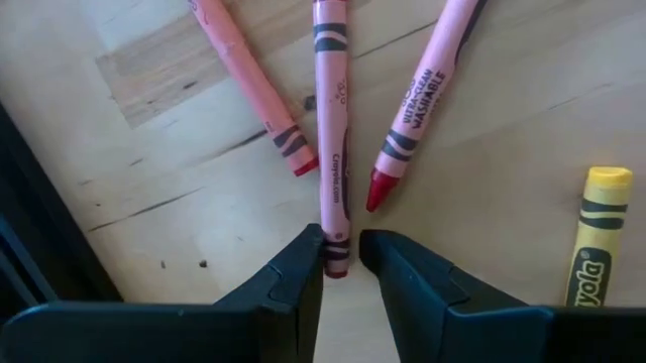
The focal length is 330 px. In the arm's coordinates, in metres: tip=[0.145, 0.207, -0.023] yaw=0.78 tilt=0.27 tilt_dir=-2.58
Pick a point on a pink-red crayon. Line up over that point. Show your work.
Pink-red crayon: pixel (333, 221)
Going straight down, the gripper lands at: (355, 241)
Gap right in the picture ≈ -0.005 m
Gap up in the picture ≈ 0.011 m
Picture right, in the arm's axes = (cos(yaw), sin(yaw)) = (cos(0.78), sin(0.78)) = (0.711, 0.703)
Picture up, in the arm's axes = (-sin(yaw), cos(yaw)) = (-0.703, 0.711)
Move = gap right × picture right + gap up × picture up = -0.005 × (0.711, 0.703) + 0.011 × (-0.703, 0.711) = (-0.011, 0.004) m
Target = tip + move = (0.145, 0.207) + (-0.011, 0.004) = (0.134, 0.211) m
Length of the move = √((-0.011)² + 0.004²) = 0.012 m
Lined up already (within 0.02 m)? 0.012 < 0.02, so yes
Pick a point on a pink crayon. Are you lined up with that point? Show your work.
Pink crayon: pixel (232, 49)
Going straight down, the gripper lands at: (355, 241)
Gap right in the picture ≈ -0.034 m
Gap up in the picture ≈ 0.060 m
Picture right, in the arm's axes = (cos(yaw), sin(yaw)) = (cos(0.78), sin(0.78)) = (0.711, 0.703)
Picture up, in the arm's axes = (-sin(yaw), cos(yaw)) = (-0.703, 0.711)
Move = gap right × picture right + gap up × picture up = -0.034 × (0.711, 0.703) + 0.060 × (-0.703, 0.711) = (-0.066, 0.019) m
Target = tip + move = (0.145, 0.207) + (-0.066, 0.019) = (0.079, 0.226) m
Length of the move = √((-0.066)² + 0.019²) = 0.069 m
Lined up (within 0.02 m)? 0.069 ≥ 0.02, so no
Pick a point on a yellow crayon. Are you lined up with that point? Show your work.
Yellow crayon: pixel (607, 195)
Going straight down, the gripper lands at: (355, 241)
Gap right in the picture ≈ 0.064 m
Gap up in the picture ≈ 0.024 m
Picture right, in the arm's axes = (cos(yaw), sin(yaw)) = (cos(0.78), sin(0.78)) = (0.711, 0.703)
Picture up, in the arm's axes = (-sin(yaw), cos(yaw)) = (-0.703, 0.711)
Move = gap right × picture right + gap up × picture up = 0.064 × (0.711, 0.703) + 0.024 × (-0.703, 0.711) = (0.029, 0.062) m
Target = tip + move = (0.145, 0.207) + (0.029, 0.062) = (0.174, 0.269) m
Length of the move = √(0.029² + 0.062²) = 0.068 m
Lined up (within 0.02 m)? 0.068 ≥ 0.02, so no
